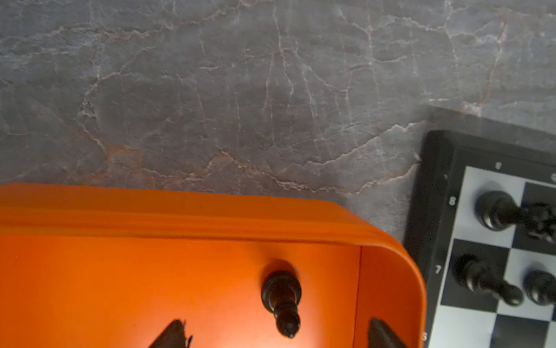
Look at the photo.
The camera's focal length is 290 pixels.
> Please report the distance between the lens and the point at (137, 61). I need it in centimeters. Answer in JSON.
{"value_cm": 13.2}
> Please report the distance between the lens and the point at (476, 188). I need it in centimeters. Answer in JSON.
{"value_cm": 13.7}
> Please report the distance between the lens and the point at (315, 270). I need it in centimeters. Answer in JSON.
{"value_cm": 14.5}
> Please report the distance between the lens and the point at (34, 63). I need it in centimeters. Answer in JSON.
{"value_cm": 12.8}
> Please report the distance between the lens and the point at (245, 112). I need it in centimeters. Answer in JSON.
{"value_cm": 13.9}
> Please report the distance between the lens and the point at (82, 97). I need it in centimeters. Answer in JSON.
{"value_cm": 13.1}
